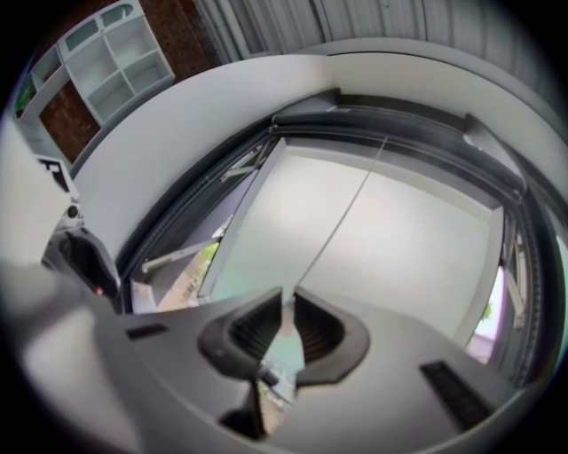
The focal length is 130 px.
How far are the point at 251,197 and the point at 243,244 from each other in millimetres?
183

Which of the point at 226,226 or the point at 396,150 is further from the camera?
the point at 226,226

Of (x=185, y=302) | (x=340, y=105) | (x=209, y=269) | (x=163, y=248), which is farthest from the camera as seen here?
(x=185, y=302)

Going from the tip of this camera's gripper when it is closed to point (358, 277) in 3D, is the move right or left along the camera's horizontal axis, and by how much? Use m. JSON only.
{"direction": "right", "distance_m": 0.183}

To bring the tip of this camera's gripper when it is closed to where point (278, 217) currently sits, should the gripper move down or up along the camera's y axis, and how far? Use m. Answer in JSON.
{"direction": "up", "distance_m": 0.073}

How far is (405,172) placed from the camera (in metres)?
0.291

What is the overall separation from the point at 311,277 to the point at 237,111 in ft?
2.001

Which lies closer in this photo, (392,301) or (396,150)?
(392,301)

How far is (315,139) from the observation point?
0.411 metres

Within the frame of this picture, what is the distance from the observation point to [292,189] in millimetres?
452

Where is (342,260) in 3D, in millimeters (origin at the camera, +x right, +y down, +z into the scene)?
(141, 94, 319)

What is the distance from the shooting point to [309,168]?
44.5 cm

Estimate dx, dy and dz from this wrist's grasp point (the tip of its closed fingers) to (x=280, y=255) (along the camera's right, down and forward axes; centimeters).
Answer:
(-1.1, 4.6, 29.4)

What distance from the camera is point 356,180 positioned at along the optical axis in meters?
0.358

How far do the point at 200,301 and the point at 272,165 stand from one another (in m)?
0.652

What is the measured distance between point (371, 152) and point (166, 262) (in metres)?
0.732

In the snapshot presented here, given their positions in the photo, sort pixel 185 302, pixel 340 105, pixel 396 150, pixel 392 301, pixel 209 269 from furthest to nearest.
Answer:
pixel 185 302, pixel 340 105, pixel 209 269, pixel 396 150, pixel 392 301

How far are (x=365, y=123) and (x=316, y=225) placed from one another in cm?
31.1

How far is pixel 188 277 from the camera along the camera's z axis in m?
1.728

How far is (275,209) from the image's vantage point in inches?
18.12

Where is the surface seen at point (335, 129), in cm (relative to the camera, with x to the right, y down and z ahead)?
(13.7, -26.8, 32.3)

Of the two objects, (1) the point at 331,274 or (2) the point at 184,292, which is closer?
(1) the point at 331,274

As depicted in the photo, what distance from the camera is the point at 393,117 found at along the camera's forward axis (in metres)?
0.224

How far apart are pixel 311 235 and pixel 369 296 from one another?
218 millimetres

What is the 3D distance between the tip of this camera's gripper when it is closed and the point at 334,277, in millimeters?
259

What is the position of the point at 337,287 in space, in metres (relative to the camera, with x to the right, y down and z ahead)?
(0.127, 0.162, 0.304)

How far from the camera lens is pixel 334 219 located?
1.177 feet
